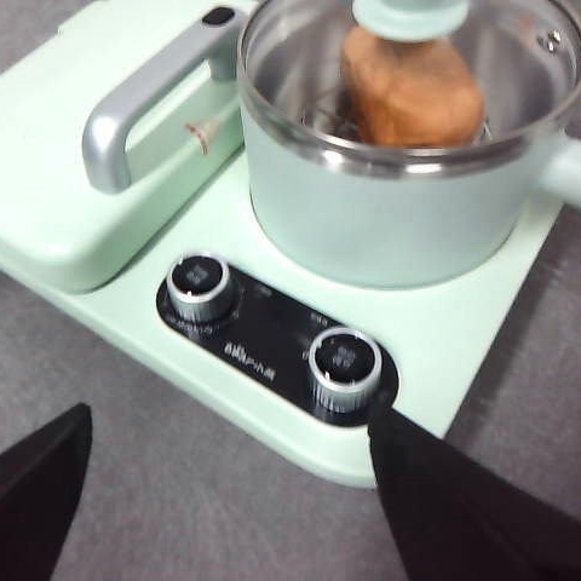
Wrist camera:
Which way should I jog the tool to line it up with the orange-brown potato seen at (412,91), left or right? Tell me briefly. Right for the orange-brown potato seen at (412,91).
Compute the distance along the gripper's forward axis from the finger tips to the orange-brown potato seen at (412,91). Give it in inches. Round it. Tell me briefly. That'd be 6 in.
